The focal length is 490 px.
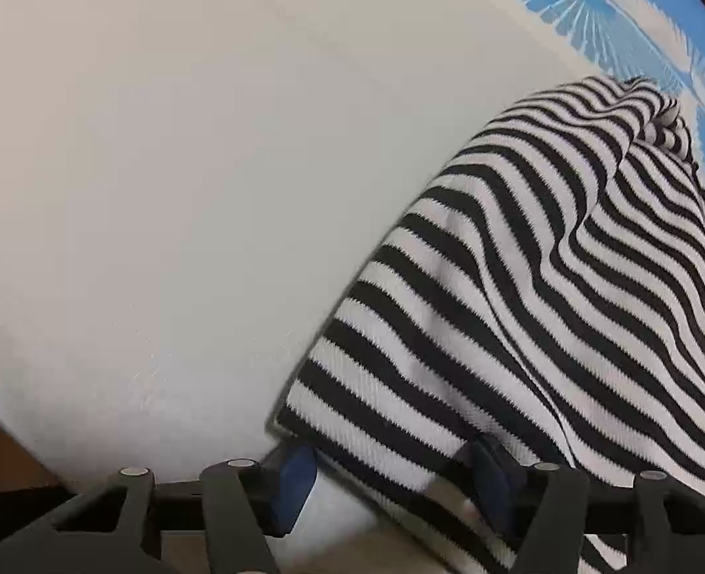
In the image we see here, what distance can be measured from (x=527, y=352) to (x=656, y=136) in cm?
15.4

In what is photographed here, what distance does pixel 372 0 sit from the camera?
0.764 ft

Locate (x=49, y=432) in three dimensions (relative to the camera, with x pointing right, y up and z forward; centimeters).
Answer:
(-9.8, -4.3, 12.8)

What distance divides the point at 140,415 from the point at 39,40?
16.7cm

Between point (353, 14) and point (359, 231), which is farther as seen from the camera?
point (353, 14)

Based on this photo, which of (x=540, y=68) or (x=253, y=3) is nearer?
(x=253, y=3)

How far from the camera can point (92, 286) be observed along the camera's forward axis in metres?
0.147

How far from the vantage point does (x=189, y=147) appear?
0.567 feet

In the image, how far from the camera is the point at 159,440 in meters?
0.141

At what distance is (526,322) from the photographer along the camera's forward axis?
0.534ft

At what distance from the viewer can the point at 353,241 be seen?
0.186 meters

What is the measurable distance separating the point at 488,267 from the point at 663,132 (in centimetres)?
15.0

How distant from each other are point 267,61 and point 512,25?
0.175 meters

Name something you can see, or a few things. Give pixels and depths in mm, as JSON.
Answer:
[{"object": "bed", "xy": [117, 113], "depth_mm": 166}]

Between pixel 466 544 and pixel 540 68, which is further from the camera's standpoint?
pixel 540 68

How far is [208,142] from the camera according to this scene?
176mm

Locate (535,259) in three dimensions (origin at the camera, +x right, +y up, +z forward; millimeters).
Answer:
(67, 11, 171)

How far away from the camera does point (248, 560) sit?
2.54 inches
